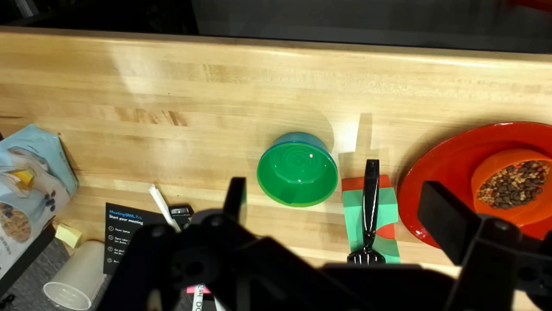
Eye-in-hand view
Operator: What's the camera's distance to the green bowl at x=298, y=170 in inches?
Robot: 20.1
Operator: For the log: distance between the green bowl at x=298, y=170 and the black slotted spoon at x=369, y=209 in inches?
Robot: 5.0
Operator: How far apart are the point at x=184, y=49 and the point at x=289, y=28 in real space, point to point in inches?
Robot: 41.2
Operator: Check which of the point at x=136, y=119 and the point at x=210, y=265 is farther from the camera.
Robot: point at x=136, y=119
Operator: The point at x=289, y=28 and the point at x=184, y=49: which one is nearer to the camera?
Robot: point at x=184, y=49
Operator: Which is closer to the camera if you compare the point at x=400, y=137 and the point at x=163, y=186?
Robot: point at x=400, y=137
